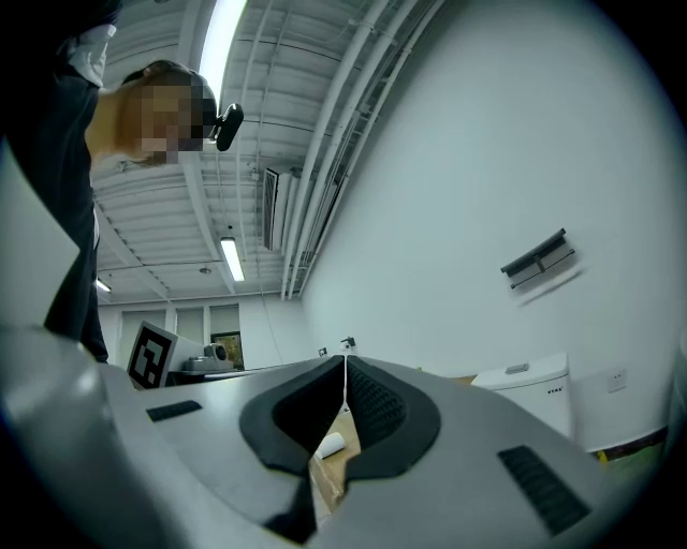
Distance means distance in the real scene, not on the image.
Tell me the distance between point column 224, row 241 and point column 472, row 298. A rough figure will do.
roughly 2562 millimetres
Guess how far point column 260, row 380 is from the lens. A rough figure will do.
roughly 62 millimetres
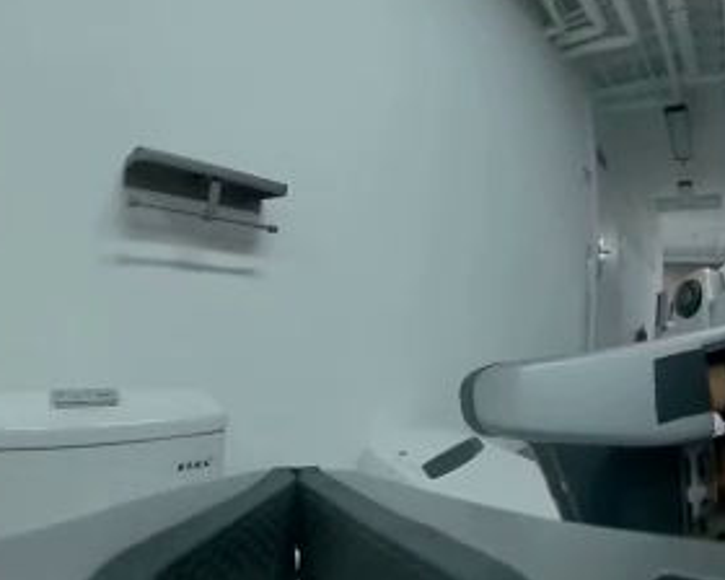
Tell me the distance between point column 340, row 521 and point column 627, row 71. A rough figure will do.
roughly 3769 millimetres
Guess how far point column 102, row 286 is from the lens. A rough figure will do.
roughly 559 millimetres
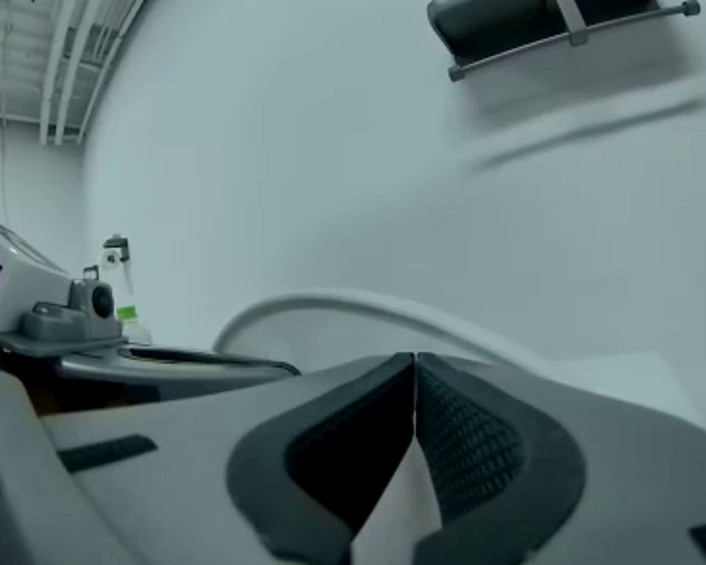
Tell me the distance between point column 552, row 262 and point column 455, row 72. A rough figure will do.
roughly 238 millimetres
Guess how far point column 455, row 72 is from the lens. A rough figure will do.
roughly 234 millimetres
